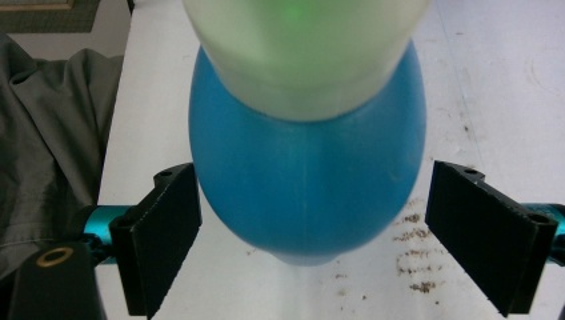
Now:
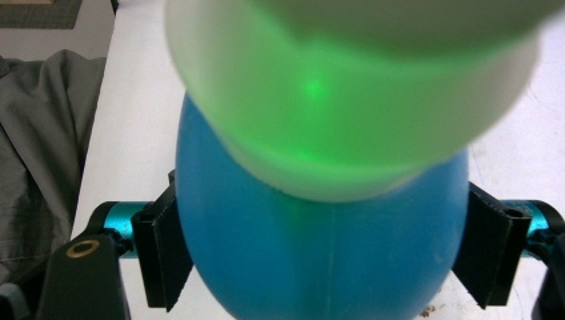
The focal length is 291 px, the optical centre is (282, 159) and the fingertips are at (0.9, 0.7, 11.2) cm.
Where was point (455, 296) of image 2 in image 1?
[454, 274]
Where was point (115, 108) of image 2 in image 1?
[132, 100]
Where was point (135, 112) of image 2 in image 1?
[151, 104]
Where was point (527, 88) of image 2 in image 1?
[528, 72]
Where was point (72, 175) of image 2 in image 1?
[94, 164]
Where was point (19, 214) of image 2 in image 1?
[48, 199]
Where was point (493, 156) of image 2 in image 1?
[495, 140]
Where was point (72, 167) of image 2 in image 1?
[94, 157]
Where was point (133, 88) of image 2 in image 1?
[149, 82]
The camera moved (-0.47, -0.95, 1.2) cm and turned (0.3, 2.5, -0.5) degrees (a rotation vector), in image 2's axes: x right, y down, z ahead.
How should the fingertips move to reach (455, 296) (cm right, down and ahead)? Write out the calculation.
In image 1: (454, 274)
Lens distortion: small
With the camera's turn undone = (454, 274) rotated by (-0.3, -2.5, 0.5) degrees = (437, 274)
Parallax in y = 274 − 296 = -22 px
Pixels from centre = 274 − 159 = 115 px
Depth = (focal length × move down − pixels from centre × move ahead) ÷ parallax = (291 × (-0.95) − 115 × 1.2) ÷ (-22) = (-276.45 − 138) ÷ (-22) = -414.45 ÷ (-22) = 18.8 cm
Right of the camera ≈ 11.3 cm
Down from the camera ≈ 9.0 cm
Offset = (right, down, depth) − fingertips = (11.3, 9.0, 18.8) − (0.9, 0.7, 11.2) = (10.4, 8.3, 7.6) cm
Between the fingers? no
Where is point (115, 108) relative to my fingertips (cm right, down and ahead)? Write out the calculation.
In image 1: (132, 100)
Lens distortion: small
With the camera's turn undone = (132, 100) rotated by (-0.3, -2.5, 0.5) degrees = (116, 99)
Parallax in y = 99 − 108 = -9 px, too small to triangulate
Estimated depth ≈ 24.1 cm
Right of the camera ≈ -14.0 cm
Down from the camera ≈ -4.3 cm
Offset = (right, down, depth) − fingertips = (-14.0, -4.3, 24.1) − (0.9, 0.7, 11.2) = (-14.9, -5.0, 12.9) cm
Between the fingers? no
